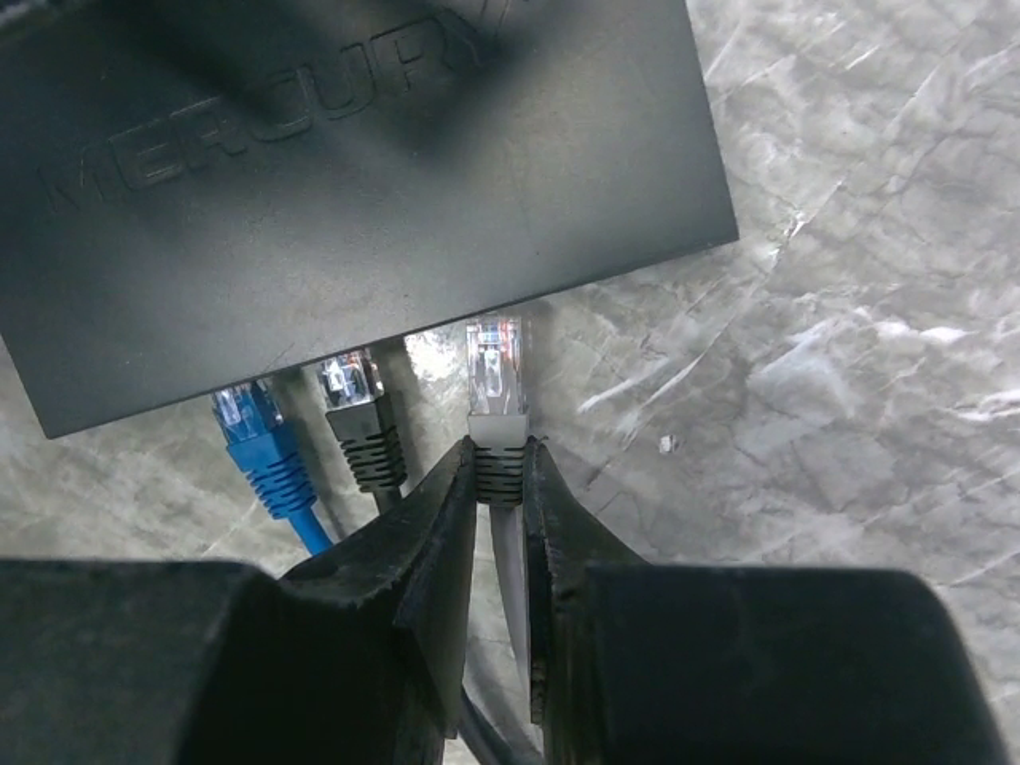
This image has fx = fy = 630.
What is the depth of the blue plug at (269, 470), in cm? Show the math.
Real size: about 1.3 cm
Edge pixels: (250, 483), (299, 453)
Size in pixels = sqrt((299 - 250)^2 + (483 - 453)^2) = 57 px
Distance from the camera = focal length * real size / size in pixels = 630 * 1.3 / 57 = 14.4 cm
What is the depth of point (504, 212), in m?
0.120
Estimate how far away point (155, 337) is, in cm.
13.4
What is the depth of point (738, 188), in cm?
13.8
